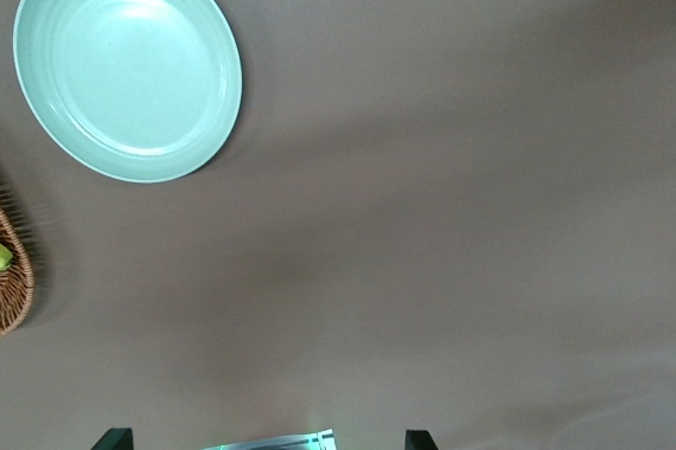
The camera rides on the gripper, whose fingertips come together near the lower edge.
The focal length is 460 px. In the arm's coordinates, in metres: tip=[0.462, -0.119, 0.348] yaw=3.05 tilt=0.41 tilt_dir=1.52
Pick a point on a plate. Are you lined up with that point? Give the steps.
Plate: at (128, 64)
Spot straight below the gripper: (280, 162)
Gap right in the image ≈ -0.138 m
Gap up in the image ≈ 0.098 m
Image right, in the arm's axes = (cos(yaw), sin(yaw)) = (cos(3.05), sin(3.05)) = (-0.996, 0.091)
Image up, in the arm's axes = (-sin(yaw), cos(yaw)) = (-0.091, -0.996)
Move = gap right * image right + gap up * image up = -0.138 * (-0.996, 0.091) + 0.098 * (-0.091, -0.996) = (0.129, -0.110) m
Target = tip + move = (0.462, -0.119) + (0.129, -0.110) = (0.591, -0.229) m
Distance to move = sqrt(0.129^2 + (-0.110)^2) = 0.170 m
Lined up (within 0.02 m)? 0.170 >= 0.02, so no
